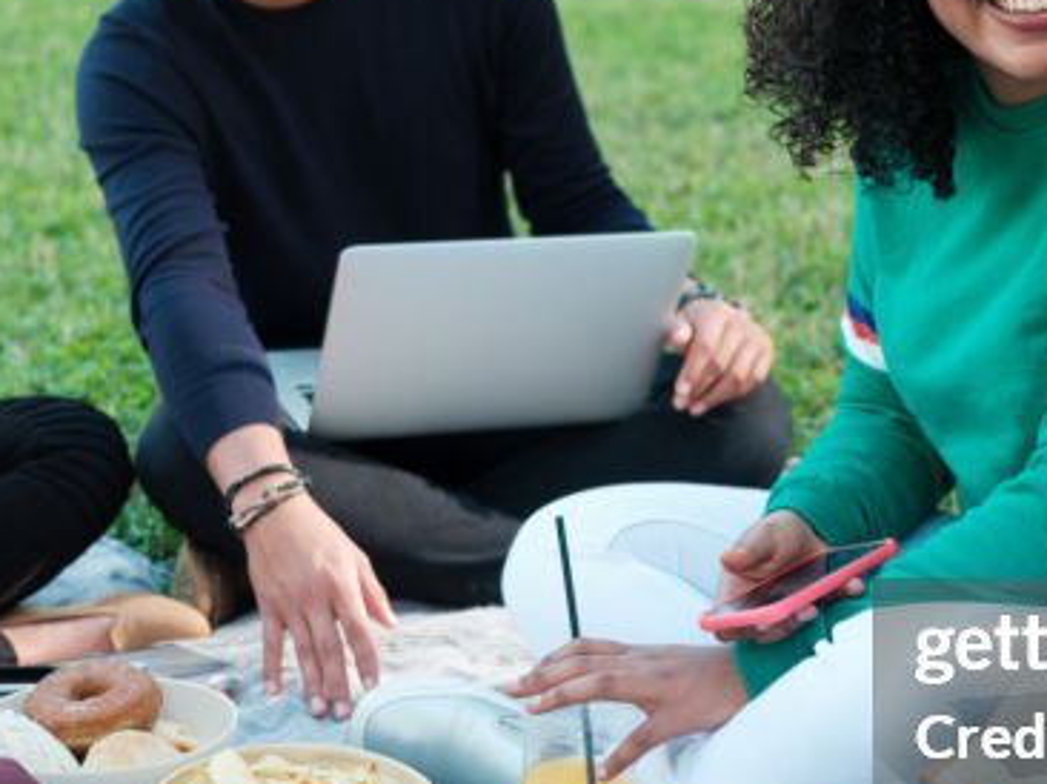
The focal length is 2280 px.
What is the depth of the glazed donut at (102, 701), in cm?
276.8
